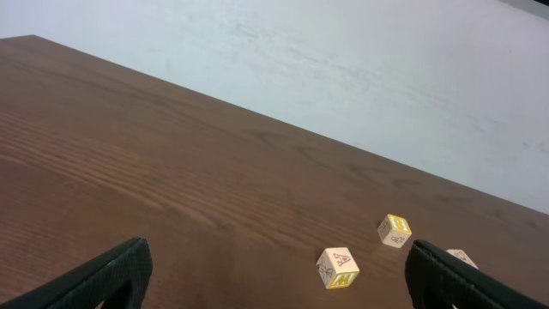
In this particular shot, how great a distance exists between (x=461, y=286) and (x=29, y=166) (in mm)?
398

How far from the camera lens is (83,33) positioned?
62.0 centimetres

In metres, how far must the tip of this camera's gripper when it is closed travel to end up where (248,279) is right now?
0.203

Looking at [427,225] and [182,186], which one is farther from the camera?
[427,225]

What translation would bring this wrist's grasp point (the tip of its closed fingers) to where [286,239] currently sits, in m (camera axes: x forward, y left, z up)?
(0.242, -0.013, -0.068)

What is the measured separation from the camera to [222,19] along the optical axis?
1.898 ft

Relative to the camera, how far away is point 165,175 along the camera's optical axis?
0.362 meters

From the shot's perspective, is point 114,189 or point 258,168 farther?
point 258,168

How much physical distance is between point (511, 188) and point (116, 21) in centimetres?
99.4

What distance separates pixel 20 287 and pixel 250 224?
0.208 m

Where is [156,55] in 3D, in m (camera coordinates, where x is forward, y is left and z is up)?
(0.624, 0.270, 0.224)

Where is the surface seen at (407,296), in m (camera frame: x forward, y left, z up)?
(0.321, -0.151, -0.164)

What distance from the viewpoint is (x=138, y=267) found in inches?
3.55

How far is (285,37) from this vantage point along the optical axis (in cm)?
58.0

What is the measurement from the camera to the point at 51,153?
331 millimetres

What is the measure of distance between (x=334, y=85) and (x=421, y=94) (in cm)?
18.9

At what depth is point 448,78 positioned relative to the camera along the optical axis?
1.900ft

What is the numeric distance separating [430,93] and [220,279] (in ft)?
1.852

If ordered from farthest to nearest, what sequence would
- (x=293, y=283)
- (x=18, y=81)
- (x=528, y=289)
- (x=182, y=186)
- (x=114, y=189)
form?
(x=18, y=81) > (x=528, y=289) > (x=182, y=186) > (x=114, y=189) > (x=293, y=283)

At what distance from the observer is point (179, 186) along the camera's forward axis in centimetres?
35.4

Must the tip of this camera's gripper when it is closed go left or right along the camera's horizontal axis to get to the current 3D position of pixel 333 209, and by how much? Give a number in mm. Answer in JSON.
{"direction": "right", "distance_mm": 85}

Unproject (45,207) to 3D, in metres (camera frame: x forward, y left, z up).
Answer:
(0.270, 0.227, -0.051)

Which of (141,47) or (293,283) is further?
(141,47)

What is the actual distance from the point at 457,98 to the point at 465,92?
18 millimetres

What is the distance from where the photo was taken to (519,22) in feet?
1.724

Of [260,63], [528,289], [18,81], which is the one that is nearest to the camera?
[528,289]

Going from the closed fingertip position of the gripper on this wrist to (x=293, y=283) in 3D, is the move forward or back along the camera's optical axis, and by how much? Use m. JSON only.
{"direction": "forward", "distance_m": 0.193}
